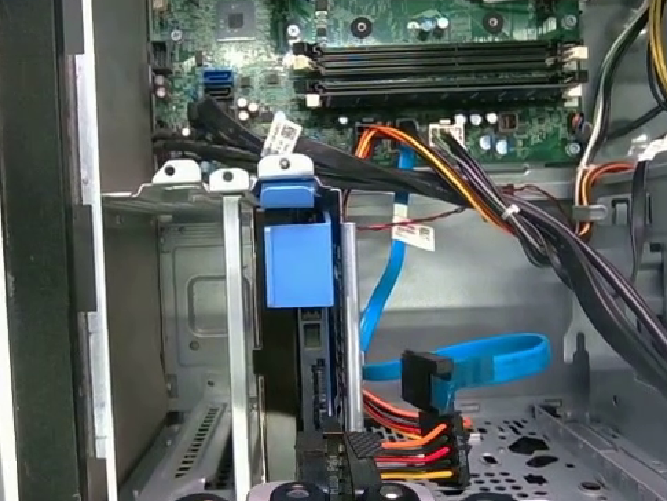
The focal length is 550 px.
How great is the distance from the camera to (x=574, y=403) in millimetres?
342

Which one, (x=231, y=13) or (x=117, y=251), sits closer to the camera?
(x=117, y=251)

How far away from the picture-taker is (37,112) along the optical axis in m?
0.149

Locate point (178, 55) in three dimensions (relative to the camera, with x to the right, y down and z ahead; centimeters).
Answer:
(-8.8, -11.0, 30.2)

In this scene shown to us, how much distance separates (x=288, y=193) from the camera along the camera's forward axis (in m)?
0.166

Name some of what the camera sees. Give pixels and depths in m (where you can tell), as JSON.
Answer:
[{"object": "disk", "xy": [296, 263], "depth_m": 0.171}, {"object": "grey drive cage", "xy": [198, 322], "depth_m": 0.322}, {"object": "blue flat cable", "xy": [468, 357]}]

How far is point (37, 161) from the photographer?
0.149 metres

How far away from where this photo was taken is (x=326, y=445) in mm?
155

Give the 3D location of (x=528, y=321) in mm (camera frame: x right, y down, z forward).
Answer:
(118, 43, 339)

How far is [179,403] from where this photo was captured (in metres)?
0.322

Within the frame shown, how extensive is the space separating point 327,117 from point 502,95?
9.5 cm

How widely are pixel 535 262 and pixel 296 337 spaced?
14.5 cm

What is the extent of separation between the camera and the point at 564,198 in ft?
1.062

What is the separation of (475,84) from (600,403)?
0.195 meters

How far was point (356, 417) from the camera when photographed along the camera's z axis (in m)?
0.184

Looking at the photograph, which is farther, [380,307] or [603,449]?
[603,449]

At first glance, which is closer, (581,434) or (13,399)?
(13,399)

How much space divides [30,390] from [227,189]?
0.082 metres
